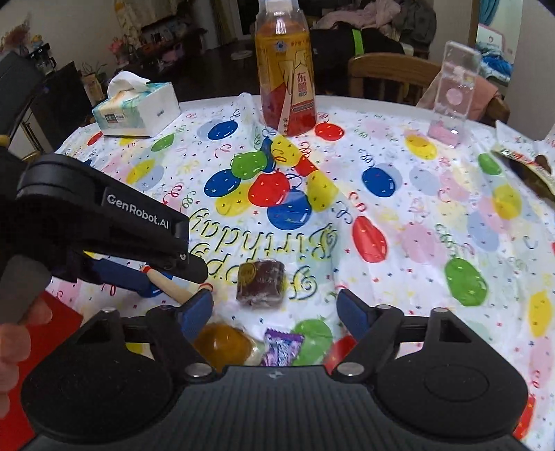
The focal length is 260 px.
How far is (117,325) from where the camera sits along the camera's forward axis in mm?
69

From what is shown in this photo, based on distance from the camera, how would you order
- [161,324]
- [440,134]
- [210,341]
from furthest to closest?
[440,134] > [210,341] > [161,324]

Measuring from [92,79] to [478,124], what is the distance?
2.788 meters

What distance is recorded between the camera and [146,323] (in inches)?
3.11

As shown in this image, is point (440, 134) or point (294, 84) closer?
point (294, 84)

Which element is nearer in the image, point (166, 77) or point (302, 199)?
point (302, 199)

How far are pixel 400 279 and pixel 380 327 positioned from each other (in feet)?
0.426

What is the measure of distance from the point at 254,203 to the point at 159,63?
3478 mm

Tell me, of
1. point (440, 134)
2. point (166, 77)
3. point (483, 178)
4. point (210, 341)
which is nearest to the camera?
point (210, 341)

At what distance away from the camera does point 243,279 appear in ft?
0.602

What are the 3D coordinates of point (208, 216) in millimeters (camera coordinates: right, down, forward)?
(-66, -15, 252)

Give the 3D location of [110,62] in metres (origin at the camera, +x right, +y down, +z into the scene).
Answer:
(-1.884, -1.932, 2.055)

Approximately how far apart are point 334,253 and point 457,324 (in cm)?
13.0

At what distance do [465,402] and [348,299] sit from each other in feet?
0.274

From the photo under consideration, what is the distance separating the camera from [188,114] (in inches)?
15.92

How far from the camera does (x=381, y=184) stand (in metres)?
0.256

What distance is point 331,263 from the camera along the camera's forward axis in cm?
20.3

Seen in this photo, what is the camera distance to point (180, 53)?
9.590 ft

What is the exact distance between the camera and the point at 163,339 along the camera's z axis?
0.226 feet

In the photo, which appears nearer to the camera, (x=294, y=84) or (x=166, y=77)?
(x=294, y=84)

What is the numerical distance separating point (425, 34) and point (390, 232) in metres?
1.773

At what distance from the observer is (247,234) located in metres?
0.234

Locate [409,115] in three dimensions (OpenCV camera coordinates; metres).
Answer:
(0.210, -0.182, 0.339)
